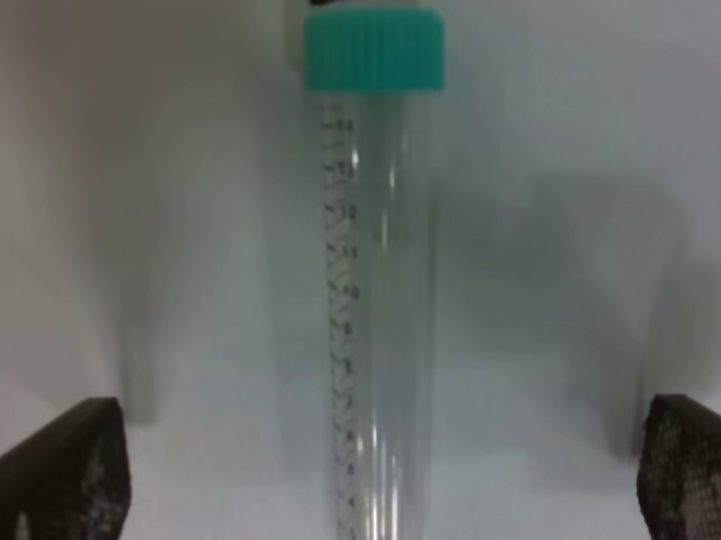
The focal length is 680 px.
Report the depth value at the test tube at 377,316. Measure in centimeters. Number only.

13.3

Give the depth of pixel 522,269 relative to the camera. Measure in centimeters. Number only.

13.0

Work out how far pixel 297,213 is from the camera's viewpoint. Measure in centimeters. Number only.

12.9

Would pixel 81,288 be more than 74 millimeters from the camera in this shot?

Yep

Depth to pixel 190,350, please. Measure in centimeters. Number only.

13.6

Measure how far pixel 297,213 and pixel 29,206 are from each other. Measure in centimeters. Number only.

5.1

